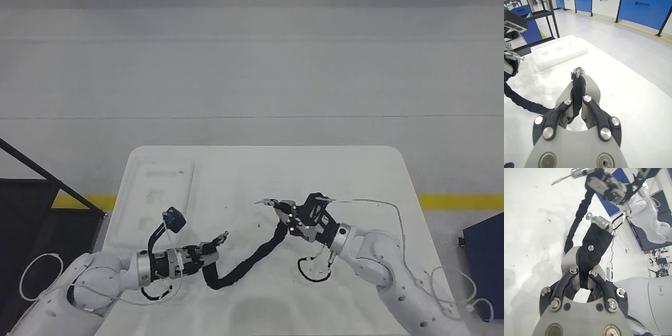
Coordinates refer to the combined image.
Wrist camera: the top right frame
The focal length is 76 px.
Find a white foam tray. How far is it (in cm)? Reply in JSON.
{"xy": [560, 50], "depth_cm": 44.2}
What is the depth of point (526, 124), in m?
0.246
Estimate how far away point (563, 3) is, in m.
3.646
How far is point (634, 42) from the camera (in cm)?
160.1
